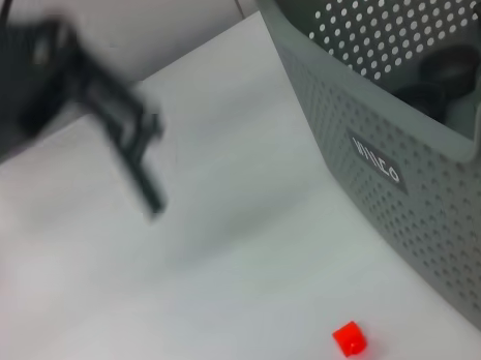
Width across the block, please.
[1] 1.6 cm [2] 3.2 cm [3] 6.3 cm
[1] 1.6 cm
